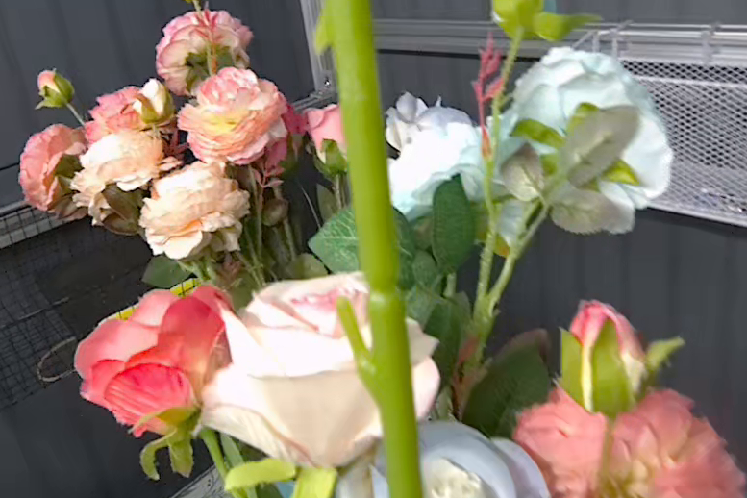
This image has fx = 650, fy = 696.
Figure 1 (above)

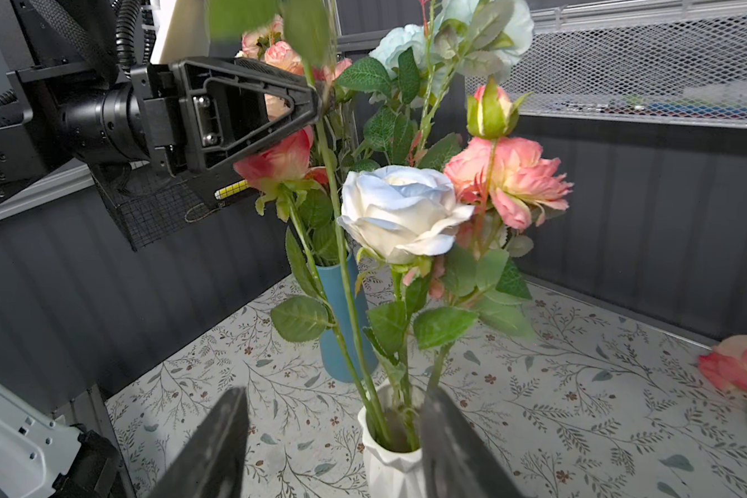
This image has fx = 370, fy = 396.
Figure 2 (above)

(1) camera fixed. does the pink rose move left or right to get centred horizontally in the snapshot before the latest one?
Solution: Right.
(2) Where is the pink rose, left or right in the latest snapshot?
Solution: Right.
